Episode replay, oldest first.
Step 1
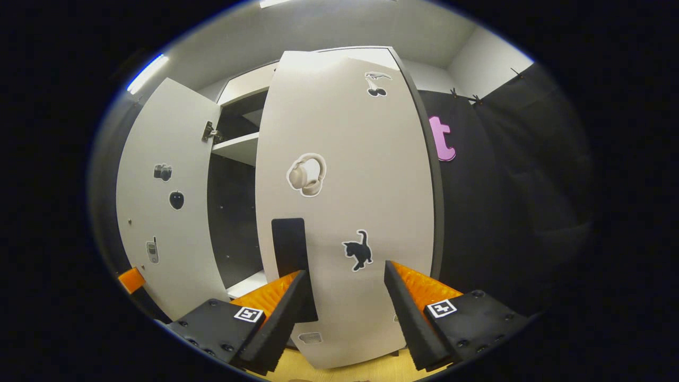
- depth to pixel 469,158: 720 mm
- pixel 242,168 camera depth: 527 mm
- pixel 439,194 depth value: 237 mm
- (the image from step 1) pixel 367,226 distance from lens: 234 mm
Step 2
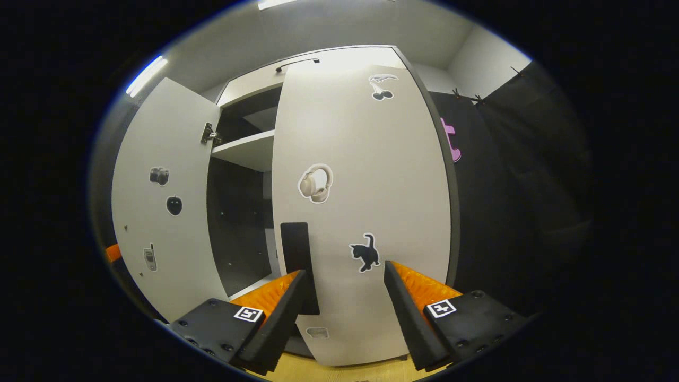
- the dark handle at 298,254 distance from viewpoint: 185 mm
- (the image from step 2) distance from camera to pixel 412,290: 94 mm
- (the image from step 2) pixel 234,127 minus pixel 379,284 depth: 228 mm
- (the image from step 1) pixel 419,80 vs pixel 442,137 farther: pixel 419,80
